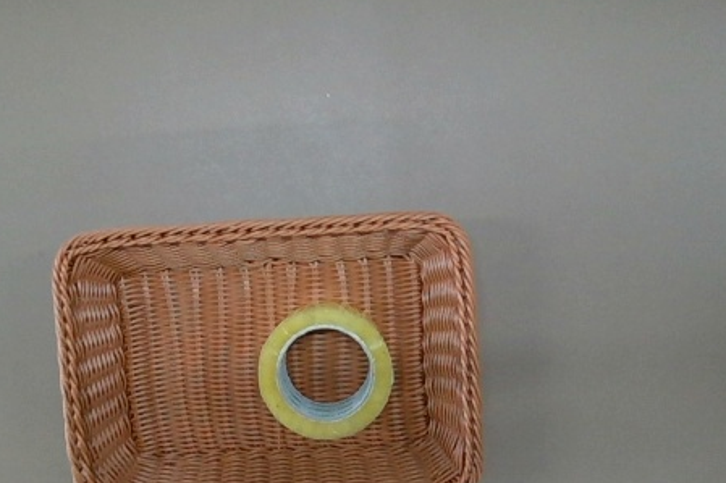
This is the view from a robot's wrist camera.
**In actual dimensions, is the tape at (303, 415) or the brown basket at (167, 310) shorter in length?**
The tape

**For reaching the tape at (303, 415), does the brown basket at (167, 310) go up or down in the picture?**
Down

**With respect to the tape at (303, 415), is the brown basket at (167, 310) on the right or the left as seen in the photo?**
Left

